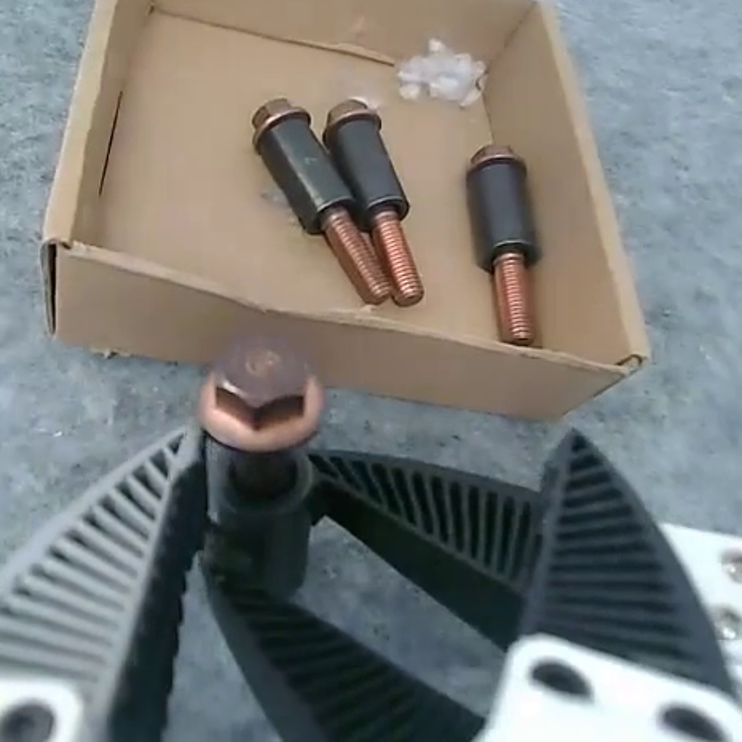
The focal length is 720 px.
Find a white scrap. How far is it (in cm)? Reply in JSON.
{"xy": [439, 72], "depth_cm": 27.7}
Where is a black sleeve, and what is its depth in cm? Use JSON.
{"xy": [256, 527], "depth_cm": 12.4}
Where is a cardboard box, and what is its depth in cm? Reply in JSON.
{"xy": [256, 319], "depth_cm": 17.3}
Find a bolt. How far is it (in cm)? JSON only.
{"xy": [262, 404], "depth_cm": 10.7}
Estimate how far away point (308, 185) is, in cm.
22.2
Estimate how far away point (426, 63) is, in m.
0.28
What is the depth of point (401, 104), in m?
0.27
